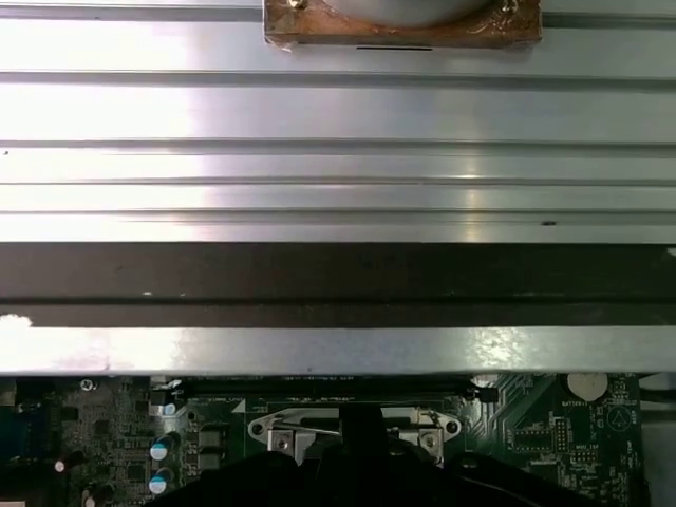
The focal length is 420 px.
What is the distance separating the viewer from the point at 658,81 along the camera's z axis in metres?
0.248

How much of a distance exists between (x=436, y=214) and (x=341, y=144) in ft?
0.226

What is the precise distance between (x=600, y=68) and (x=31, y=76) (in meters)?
0.329

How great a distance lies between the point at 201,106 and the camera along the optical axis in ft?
0.779

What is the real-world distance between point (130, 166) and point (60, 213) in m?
0.048

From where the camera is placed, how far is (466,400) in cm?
20.3

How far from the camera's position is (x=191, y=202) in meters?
0.239

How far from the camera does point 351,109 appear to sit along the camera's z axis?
0.240 m

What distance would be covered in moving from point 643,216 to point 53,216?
34.7 cm

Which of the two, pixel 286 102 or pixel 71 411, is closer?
pixel 71 411

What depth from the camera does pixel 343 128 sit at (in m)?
0.240

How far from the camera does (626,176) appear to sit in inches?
9.76

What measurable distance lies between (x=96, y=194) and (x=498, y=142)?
0.233 m

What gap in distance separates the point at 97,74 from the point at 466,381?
0.850ft

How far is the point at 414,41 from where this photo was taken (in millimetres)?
237

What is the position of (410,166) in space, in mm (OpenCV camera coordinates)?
(43, -53, 243)

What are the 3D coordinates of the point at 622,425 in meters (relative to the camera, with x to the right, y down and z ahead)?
(0.143, 0.083, 0.207)

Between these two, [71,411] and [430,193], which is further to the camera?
[430,193]

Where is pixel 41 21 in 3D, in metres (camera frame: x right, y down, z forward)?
(-0.168, -0.135, 0.237)

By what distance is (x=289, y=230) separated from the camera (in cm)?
24.4
